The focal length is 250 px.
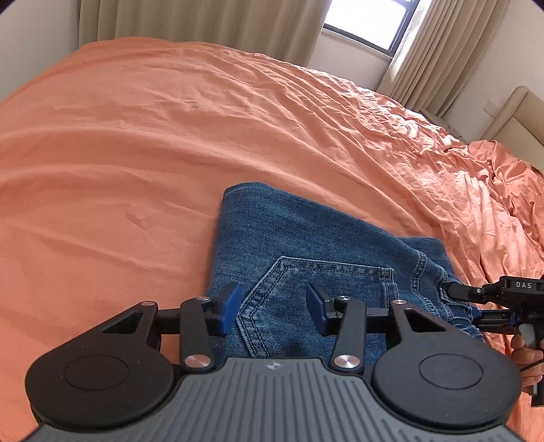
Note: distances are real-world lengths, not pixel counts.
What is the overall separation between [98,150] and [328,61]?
5.093 feet

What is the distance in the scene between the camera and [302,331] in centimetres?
16.5

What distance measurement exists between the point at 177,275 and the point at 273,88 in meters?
0.467

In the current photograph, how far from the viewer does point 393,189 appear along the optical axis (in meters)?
0.372

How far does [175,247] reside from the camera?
210 mm

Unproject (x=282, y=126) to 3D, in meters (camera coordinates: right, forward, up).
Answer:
(0.020, 0.409, 0.168)

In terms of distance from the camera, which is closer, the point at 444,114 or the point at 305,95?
the point at 305,95

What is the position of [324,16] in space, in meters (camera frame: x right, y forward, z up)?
(0.290, 0.991, 1.125)

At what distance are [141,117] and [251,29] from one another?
44.93 inches

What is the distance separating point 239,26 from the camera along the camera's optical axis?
1.014 m

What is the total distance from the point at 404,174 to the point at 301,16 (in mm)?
1132

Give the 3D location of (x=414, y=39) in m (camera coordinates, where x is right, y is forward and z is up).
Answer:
(0.864, 1.020, 1.121)

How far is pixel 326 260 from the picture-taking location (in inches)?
8.07

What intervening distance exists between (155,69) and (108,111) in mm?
228

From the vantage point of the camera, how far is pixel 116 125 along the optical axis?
0.930 ft

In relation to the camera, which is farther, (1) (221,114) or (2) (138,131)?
(1) (221,114)

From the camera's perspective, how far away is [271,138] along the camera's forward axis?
35.7cm

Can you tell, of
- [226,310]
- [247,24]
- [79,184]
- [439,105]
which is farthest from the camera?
[439,105]

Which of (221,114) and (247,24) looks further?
(247,24)

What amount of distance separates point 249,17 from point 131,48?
766 mm

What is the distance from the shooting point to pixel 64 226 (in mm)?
179

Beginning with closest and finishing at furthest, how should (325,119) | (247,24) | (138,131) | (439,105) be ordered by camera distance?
(138,131) → (325,119) → (247,24) → (439,105)

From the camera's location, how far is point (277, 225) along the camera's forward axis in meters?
0.210
